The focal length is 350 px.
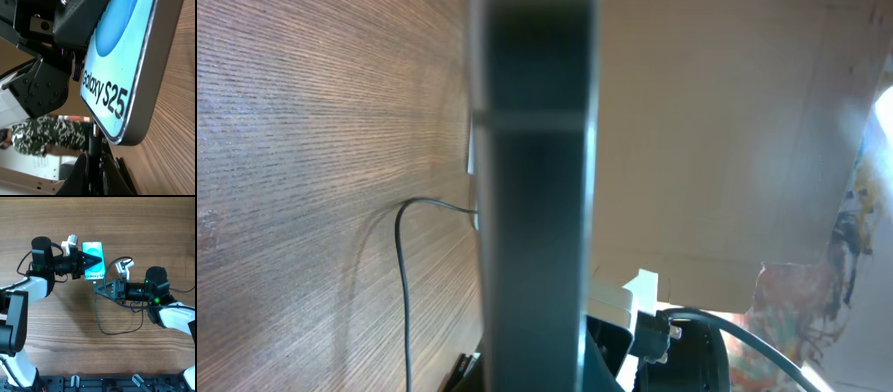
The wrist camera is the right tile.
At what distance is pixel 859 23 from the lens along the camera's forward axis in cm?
73.5

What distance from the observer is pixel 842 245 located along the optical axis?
222.4 centimetres

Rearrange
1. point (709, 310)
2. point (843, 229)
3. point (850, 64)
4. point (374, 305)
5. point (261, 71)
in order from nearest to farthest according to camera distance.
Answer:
point (261, 71), point (374, 305), point (850, 64), point (709, 310), point (843, 229)

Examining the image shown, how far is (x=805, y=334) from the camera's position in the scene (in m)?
2.394

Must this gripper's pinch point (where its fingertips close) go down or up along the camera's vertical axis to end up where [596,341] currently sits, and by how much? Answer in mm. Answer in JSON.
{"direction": "down", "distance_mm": 34}

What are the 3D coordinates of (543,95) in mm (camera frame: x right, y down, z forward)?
(0, -14, 48)

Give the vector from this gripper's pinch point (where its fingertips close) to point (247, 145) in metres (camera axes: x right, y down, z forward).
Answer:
(-0.137, -0.058, 0.066)

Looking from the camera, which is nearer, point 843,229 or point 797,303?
point 843,229

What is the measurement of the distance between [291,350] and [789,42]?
0.970 meters

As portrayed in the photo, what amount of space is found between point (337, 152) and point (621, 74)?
0.708m

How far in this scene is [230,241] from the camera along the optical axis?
16.0 cm

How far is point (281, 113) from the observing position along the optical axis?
17.7 cm

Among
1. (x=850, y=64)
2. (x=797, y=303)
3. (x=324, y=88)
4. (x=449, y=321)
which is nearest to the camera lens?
(x=324, y=88)

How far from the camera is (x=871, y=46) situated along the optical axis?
2.446 feet

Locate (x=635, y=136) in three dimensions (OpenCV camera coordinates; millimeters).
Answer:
(212, -143, 835)

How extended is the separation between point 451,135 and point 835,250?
2718 millimetres

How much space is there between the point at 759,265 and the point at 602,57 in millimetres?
652

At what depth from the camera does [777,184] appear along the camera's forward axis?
0.837 metres

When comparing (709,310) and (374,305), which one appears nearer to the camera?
(374,305)

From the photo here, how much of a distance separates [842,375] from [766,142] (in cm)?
261.6

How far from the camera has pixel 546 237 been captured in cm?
5.3

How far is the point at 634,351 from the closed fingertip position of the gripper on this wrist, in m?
0.085

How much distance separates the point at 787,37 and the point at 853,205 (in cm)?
200.6

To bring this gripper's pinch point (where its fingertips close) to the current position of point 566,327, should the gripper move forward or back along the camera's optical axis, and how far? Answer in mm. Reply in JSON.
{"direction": "back", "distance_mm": 38}

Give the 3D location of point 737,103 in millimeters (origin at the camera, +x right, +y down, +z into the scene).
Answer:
(434, -214, 795)

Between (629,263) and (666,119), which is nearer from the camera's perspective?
(666,119)

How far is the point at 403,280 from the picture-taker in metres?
0.320
